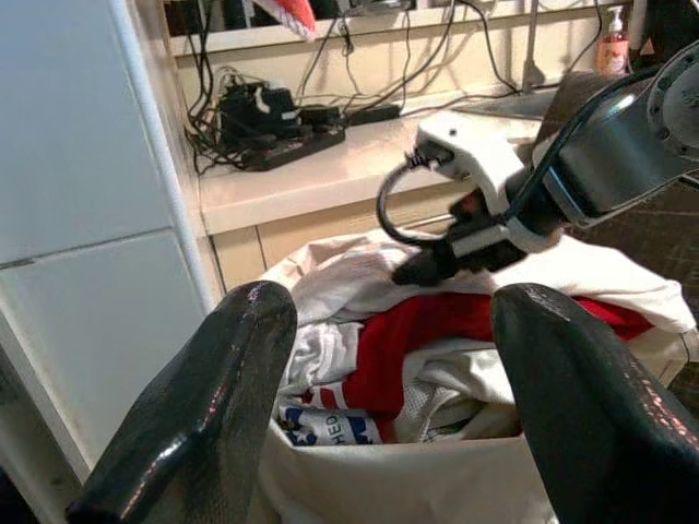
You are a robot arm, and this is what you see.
Along the viewing direction, how far away is the spot at pixel (208,352) (cm)? A rough figure will do. Say it as you would aloud. Answer: seven centimetres
Is the spot at pixel (443,284) in excess of 66 centimetres from the lens? True or false? Answer: false
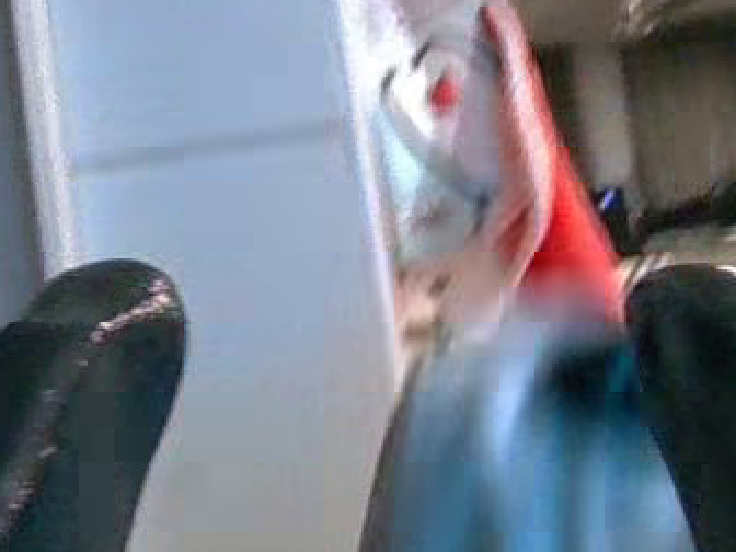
Along the viewing direction, how far away is the spot at pixel (125,397) (cm)? A rough figure will do. Say it as you would aloud. Answer: eight centimetres
Is the spot at pixel (719,314) in excess of 11 centimetres from the lens? True or false? Answer: false
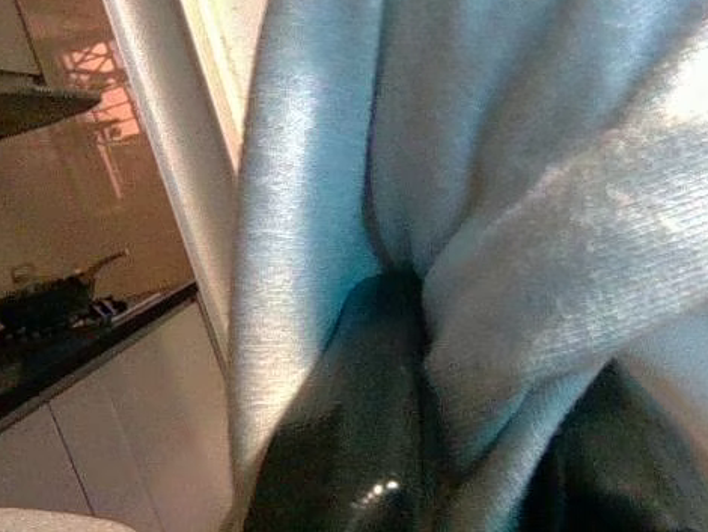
Along the viewing direction, how far away is the spot at pixel (467,344) (cm)? A rough figure will do. Say it as you would aloud. Answer: seven centimetres
Is the spot at pixel (577,80) in excess of 10 centimetres from the lens? True or false? Answer: false
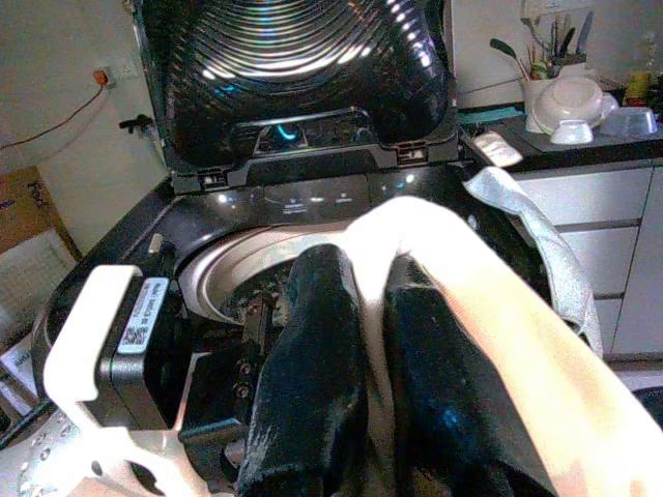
Along the viewing direction, how far away is the spot at pixel (221,256) (cm)? A rough figure will do. Say it as you would aloud. Answer: seventy-two centimetres
Is the spot at pixel (507,152) in excess of 200 centimetres from the lens? True or false? Answer: false
